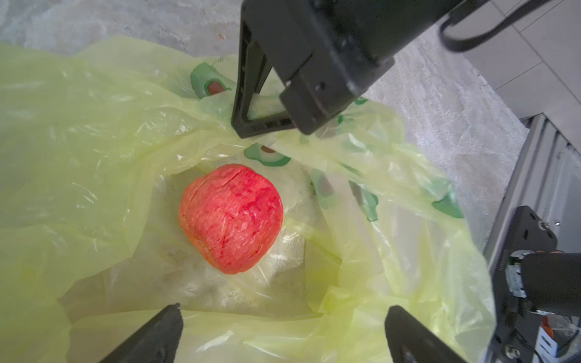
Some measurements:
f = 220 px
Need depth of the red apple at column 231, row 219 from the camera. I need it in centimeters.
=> The camera is 13cm from the red apple at column 231, row 219.
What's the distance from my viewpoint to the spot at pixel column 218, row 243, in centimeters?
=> Looks like 13cm.
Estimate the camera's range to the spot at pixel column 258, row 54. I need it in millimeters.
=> Roughly 115mm from the viewpoint.
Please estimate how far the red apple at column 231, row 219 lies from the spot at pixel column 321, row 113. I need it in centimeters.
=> Around 8cm, point to point.
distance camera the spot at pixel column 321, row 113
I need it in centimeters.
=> About 9cm from the camera.
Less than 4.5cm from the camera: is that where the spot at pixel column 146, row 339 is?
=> No.
